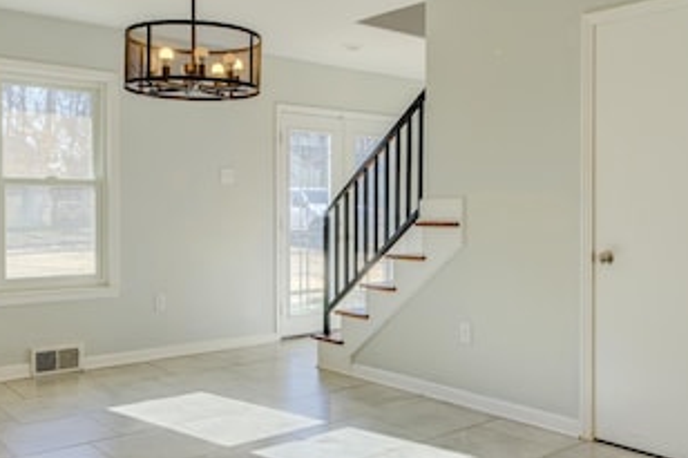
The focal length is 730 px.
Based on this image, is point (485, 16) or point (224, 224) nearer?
point (485, 16)

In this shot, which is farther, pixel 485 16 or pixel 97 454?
pixel 485 16

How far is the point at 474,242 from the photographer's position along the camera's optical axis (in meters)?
4.45

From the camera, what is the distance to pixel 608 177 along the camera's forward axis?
3.75 meters

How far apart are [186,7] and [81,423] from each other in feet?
9.56

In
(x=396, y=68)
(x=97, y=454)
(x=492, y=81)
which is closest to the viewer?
(x=97, y=454)

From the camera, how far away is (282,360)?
19.2 ft

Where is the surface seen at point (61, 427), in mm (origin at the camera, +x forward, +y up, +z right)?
(4039, -1104, -1574)

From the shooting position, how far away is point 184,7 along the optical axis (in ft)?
16.9

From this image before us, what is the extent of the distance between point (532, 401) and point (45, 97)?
13.1ft

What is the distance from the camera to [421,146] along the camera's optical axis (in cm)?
513

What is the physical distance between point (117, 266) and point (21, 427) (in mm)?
1795

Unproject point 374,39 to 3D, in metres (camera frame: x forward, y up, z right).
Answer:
(6.05, 1.58, 0.25)

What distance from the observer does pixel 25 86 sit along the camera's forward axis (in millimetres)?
5242

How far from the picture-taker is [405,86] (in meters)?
7.71

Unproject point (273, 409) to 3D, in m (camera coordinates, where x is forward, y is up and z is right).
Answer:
(4.44, -1.10, -0.43)

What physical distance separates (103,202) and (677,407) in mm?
4154

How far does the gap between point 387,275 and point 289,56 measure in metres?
2.29

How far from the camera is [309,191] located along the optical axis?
22.7ft

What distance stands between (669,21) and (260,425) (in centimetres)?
298

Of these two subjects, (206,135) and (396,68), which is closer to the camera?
(206,135)

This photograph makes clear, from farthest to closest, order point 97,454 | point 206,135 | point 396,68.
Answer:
point 396,68
point 206,135
point 97,454

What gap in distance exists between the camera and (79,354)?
5430 mm
